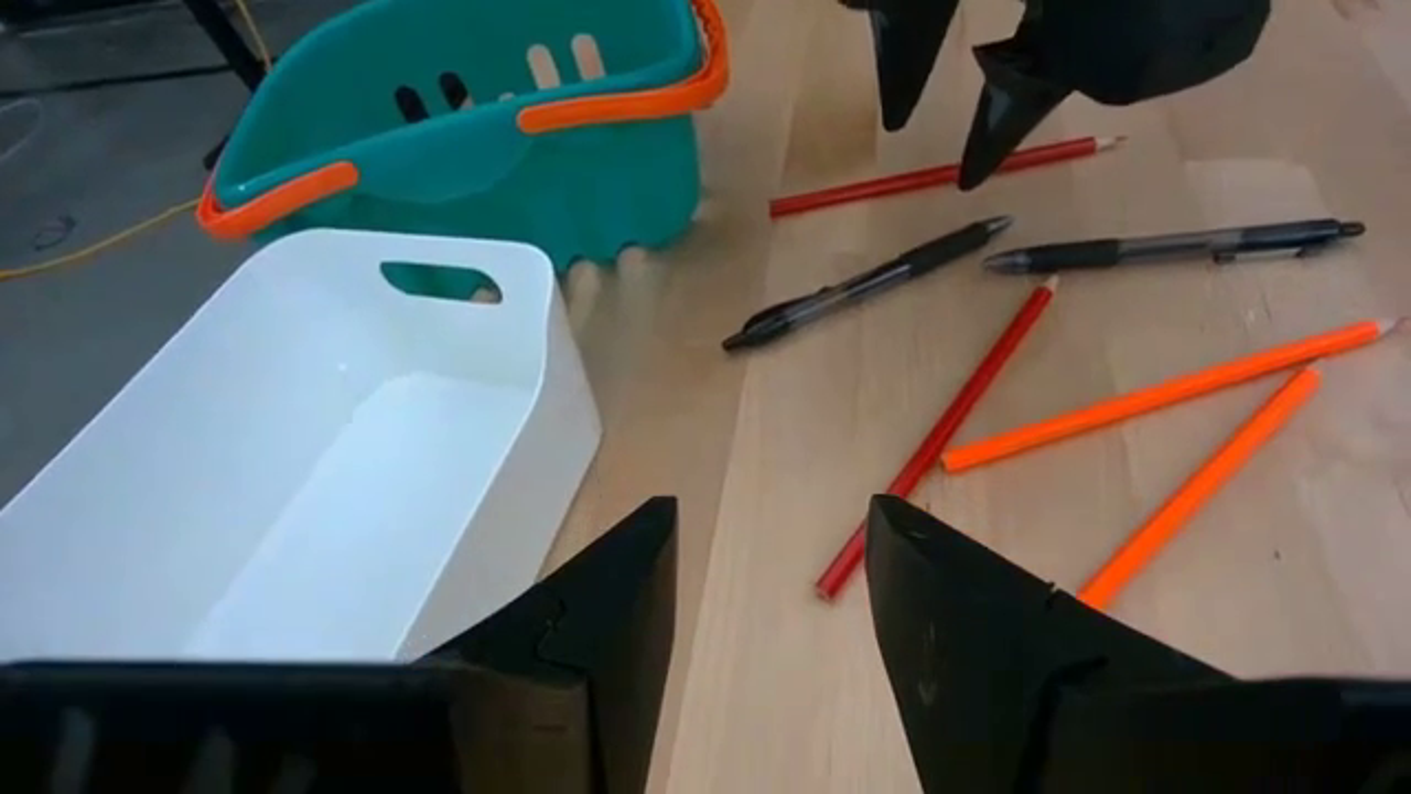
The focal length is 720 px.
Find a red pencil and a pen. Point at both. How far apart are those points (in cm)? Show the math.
Red pencil: pixel (938, 179), depth ≈ 35.2 cm
Pen: pixel (869, 281), depth ≈ 31.5 cm
Difference across the image ≈ 7.1 cm
Depth difference = 35.2 - 31.5 = 3.7 cm
Straight-line distance = √(difference across the image² + depth difference²) = √(7.1² + 3.7²) = 8.0 cm
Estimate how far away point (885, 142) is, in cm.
38.1
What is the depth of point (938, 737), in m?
0.080
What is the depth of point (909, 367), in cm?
28.8
